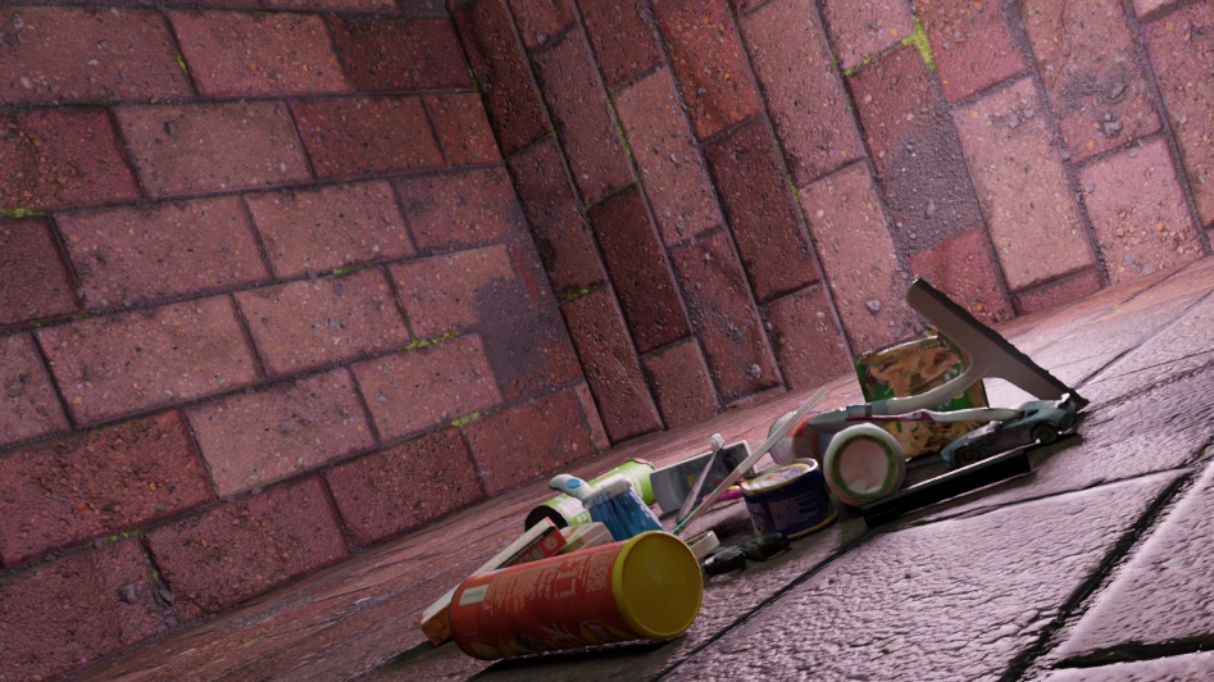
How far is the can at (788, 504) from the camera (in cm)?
103.2
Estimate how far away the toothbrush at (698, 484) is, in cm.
138.9
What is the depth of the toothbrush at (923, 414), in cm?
103.0
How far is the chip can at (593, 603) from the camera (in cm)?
83.5
